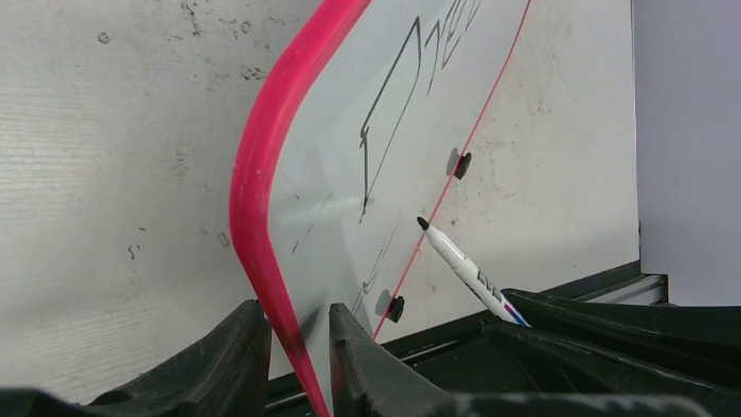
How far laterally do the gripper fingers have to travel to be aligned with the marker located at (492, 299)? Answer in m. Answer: 0.096 metres right
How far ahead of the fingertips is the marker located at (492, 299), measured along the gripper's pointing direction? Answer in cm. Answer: 5.2 centimetres
